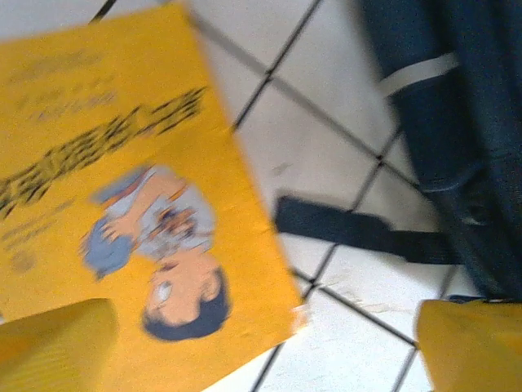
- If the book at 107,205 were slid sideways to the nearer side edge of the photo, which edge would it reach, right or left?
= left
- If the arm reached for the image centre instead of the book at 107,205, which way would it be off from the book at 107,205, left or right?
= right
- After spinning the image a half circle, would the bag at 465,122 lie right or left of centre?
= left
